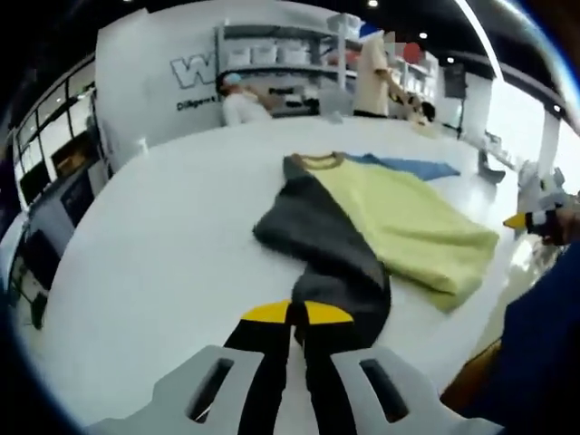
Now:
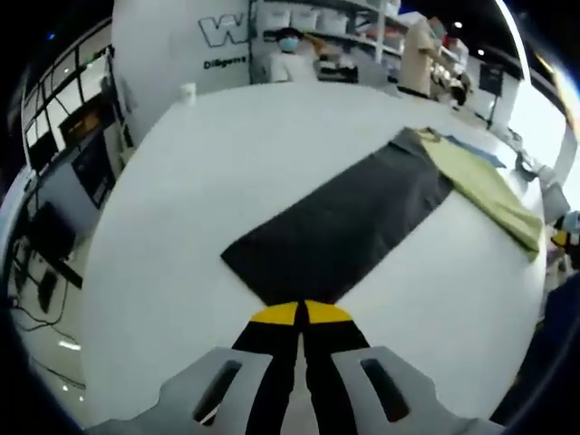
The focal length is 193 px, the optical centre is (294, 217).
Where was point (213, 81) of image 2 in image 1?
[185, 122]
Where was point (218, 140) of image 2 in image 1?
[132, 201]
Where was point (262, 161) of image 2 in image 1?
[140, 219]
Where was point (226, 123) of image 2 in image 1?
[145, 183]
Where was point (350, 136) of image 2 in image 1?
[216, 186]
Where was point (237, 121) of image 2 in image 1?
[153, 181]
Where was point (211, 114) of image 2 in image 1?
[145, 172]
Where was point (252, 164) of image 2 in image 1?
[135, 222]
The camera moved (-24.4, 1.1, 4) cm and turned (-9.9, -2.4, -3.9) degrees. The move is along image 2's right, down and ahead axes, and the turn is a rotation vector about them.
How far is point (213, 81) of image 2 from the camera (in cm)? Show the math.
Match in image 1: (185, 122)
Lens distortion: too large to triangulate
Depth by eye ≈ 182.5 cm
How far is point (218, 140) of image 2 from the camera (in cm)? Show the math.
Match in image 1: (132, 201)
Lens distortion: too large to triangulate
Depth by eye ≈ 31.2 cm
